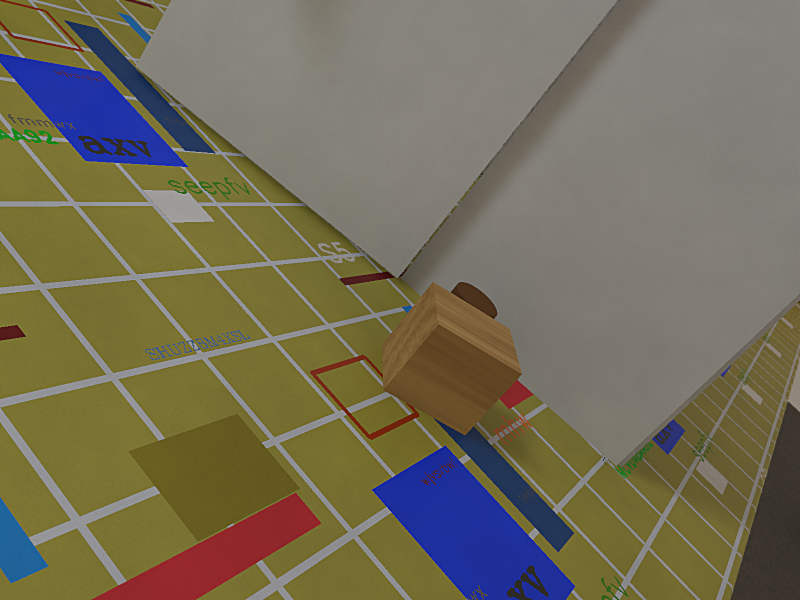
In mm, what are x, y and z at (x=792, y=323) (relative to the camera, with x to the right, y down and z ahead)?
(596, 36, 1249)

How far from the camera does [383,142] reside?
433 mm

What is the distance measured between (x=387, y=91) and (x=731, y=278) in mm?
197

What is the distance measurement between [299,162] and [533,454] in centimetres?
19.8

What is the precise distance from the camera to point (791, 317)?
129.1 centimetres

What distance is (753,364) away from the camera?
2.819 ft

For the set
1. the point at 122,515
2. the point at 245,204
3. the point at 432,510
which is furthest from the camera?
the point at 245,204

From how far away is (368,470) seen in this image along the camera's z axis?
12.12 inches

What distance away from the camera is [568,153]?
0.42 metres

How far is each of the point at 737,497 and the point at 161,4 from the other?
1.670ft

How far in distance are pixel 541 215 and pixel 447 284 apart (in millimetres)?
65

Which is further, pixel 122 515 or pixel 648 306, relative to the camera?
pixel 648 306

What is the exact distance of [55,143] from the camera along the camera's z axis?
34.8 centimetres

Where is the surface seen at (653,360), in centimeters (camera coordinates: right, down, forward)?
(13.2, 3.2, 42.9)

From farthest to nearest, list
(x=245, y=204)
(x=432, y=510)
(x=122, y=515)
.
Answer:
(x=245, y=204)
(x=432, y=510)
(x=122, y=515)

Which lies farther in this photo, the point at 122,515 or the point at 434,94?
the point at 434,94

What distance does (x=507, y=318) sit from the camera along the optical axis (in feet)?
1.47

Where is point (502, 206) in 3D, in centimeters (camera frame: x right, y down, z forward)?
(5.4, -4.9, 43.5)

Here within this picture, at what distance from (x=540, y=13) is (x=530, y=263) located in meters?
0.13

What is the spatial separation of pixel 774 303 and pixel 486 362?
6.16 inches

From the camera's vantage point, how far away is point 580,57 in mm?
404

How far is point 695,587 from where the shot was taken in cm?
39.7

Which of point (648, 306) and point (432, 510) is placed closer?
point (432, 510)
